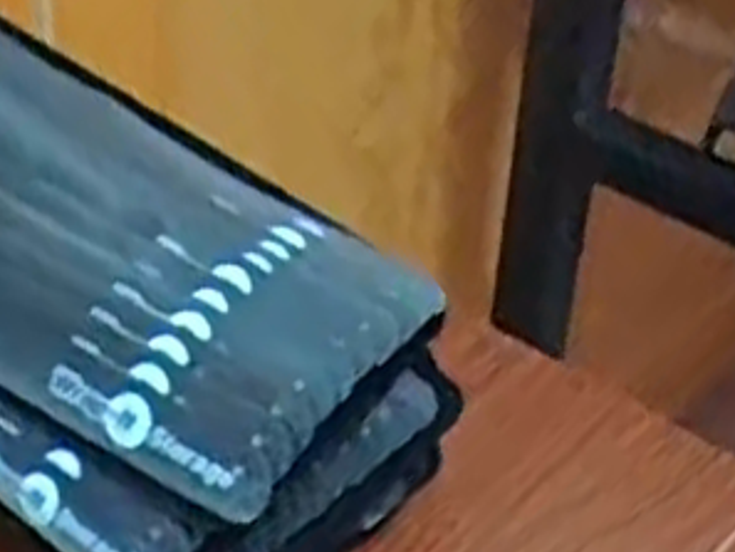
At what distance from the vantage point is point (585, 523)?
47.4 centimetres

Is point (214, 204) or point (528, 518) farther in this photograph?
point (528, 518)

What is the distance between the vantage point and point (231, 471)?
0.358m

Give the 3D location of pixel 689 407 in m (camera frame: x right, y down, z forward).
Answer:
(0.166, 0.068, 0.800)

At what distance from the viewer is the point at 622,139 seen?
725 millimetres

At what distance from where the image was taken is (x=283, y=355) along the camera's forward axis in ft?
1.216

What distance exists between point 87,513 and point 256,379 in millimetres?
55

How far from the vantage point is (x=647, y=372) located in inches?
31.53

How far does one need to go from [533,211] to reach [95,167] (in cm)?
39.1

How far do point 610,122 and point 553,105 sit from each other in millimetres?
30

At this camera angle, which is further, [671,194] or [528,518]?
[671,194]

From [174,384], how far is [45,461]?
0.141 ft

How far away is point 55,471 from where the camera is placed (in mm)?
384

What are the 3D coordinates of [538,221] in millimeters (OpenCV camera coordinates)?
(85, -27, 774)

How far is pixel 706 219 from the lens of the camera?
2.328ft

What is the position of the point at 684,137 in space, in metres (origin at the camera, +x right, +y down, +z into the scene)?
(0.142, -0.062, 0.704)

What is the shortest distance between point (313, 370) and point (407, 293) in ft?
0.113

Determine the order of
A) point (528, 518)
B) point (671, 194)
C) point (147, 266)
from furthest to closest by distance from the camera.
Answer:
point (671, 194) > point (528, 518) > point (147, 266)

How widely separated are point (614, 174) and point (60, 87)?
0.366 meters

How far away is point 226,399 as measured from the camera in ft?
1.198

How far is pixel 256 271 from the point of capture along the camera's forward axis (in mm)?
386

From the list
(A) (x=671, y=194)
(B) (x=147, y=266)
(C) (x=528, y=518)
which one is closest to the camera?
(B) (x=147, y=266)
